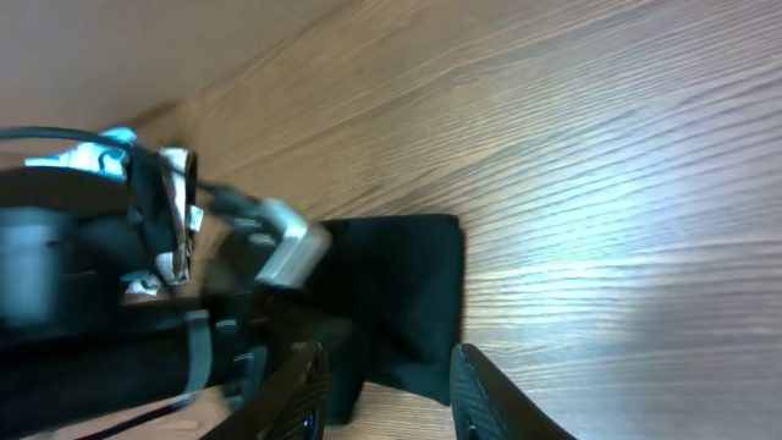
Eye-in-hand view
I need the approach-axis distance from the fingertips to the black fabric near [386, 279]. In cm, please.
Looks like 30.3 centimeters.
